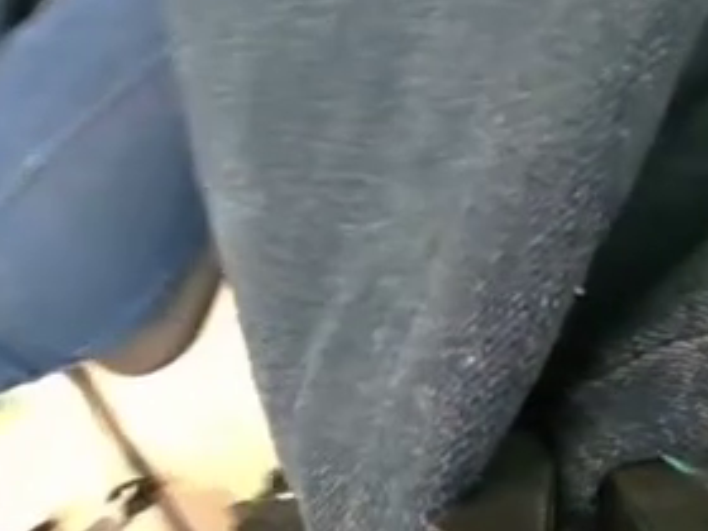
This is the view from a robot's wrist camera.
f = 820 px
<question>Tell me the distance between the camera and the spot at (x=72, y=261).</question>
<answer>63.4 cm.</answer>
<question>Please compare the spot at (x=570, y=448) and the spot at (x=72, y=355) and say which is nearer to the camera.</question>
<answer>The spot at (x=570, y=448).</answer>
<question>How far away from the viewer does the spot at (x=484, y=496) sit?</question>
<answer>7.5 cm.</answer>
